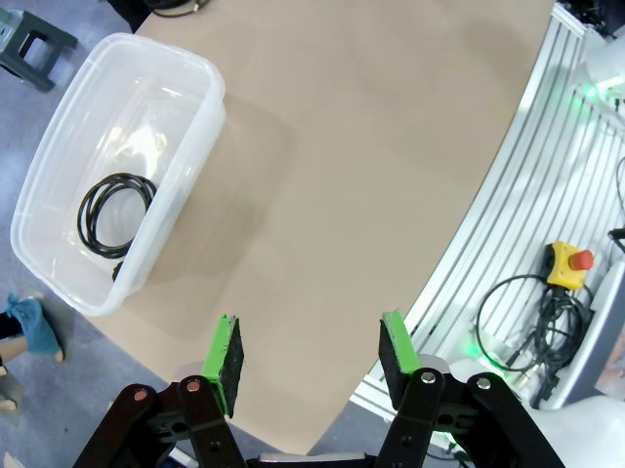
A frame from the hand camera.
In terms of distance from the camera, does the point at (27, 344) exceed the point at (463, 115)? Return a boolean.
true
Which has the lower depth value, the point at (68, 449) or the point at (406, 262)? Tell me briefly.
Going with the point at (406, 262).
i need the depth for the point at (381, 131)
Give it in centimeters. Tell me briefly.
The depth is 46.4 cm.
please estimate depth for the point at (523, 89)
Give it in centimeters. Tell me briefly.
Roughly 45.7 cm from the viewpoint.
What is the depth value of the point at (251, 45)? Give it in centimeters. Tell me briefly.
Maybe 47.0 cm.
